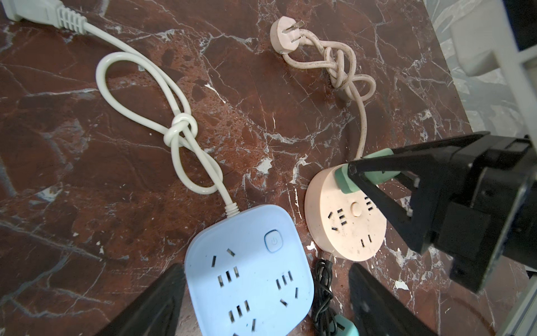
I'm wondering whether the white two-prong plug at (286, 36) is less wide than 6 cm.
Yes
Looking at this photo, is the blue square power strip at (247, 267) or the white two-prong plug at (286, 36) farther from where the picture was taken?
white two-prong plug
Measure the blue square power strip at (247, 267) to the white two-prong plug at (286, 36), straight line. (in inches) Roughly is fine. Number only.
9
